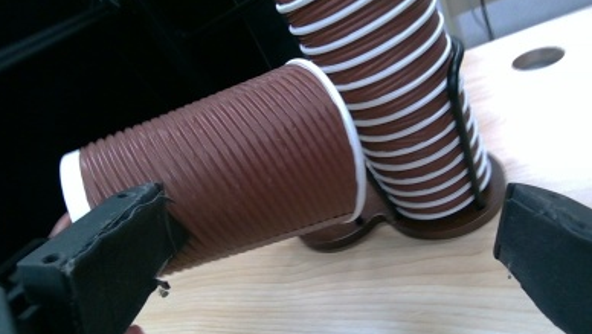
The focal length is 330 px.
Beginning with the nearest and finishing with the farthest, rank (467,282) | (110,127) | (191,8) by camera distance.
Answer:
1. (467,282)
2. (110,127)
3. (191,8)

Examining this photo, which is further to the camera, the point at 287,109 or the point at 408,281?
the point at 408,281

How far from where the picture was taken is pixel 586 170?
0.24 metres

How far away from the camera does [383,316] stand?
23.8 centimetres

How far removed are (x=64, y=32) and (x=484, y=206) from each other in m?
1.30

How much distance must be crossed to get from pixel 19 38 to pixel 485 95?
1238 millimetres

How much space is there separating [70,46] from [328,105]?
1279 mm

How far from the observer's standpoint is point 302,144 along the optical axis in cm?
13.5

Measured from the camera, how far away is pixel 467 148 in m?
0.22

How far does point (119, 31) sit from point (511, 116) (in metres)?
1.35

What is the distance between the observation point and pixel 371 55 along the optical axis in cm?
18.8

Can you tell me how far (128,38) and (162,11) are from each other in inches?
6.87

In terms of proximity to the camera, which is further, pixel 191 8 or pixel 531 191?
pixel 191 8

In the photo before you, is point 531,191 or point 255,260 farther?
point 255,260

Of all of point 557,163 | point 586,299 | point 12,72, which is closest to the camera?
point 586,299

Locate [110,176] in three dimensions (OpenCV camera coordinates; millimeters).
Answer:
(-74, 4, 133)

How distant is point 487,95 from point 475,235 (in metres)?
0.20

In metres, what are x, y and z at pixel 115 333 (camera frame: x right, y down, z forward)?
(-0.037, 0.034, 0.067)

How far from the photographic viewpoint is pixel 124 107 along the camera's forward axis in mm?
1227

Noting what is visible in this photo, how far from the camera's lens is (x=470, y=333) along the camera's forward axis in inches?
7.92

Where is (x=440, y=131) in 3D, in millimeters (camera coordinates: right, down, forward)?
(95, -23, 215)

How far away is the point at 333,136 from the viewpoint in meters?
0.14

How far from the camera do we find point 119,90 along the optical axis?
1.23m
